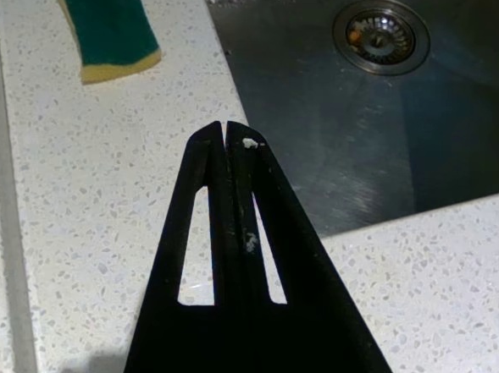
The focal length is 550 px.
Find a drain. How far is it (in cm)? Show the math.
Position in the image: (381, 35)
Opposite edges: (334, 36), (428, 36)
Size in pixels = 428 - 334 = 94 px
True size: about 11.7 cm
Depth = focal length * true size / size in pixels = 550 * 11.7 / 94 = 68.5 cm
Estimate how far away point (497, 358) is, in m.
0.299
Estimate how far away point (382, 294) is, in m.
0.313
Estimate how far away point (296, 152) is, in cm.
60.6
